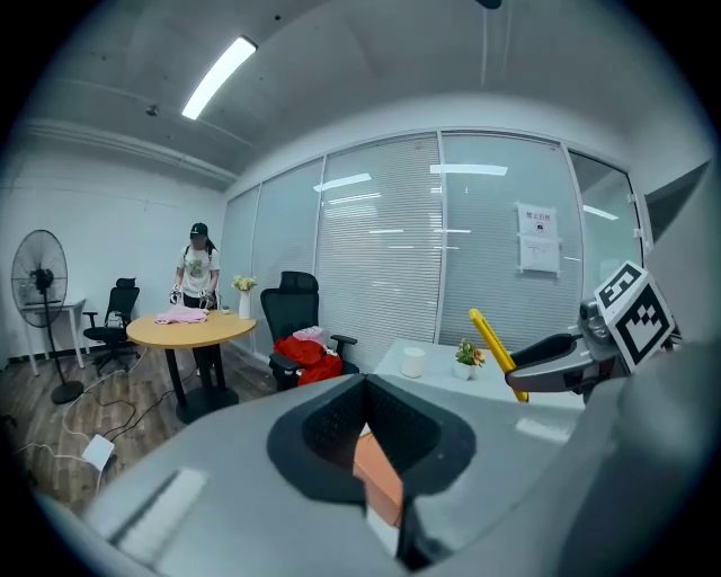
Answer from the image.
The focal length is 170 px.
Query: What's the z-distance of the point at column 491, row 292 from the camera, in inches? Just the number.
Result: 37.8
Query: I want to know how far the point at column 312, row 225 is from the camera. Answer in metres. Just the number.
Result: 1.489
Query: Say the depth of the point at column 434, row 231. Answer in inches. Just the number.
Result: 42.7
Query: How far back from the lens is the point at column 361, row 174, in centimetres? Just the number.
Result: 128.3
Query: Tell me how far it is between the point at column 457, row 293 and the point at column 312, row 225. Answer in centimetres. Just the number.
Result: 133.8
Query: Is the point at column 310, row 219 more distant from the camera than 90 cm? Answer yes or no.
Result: Yes
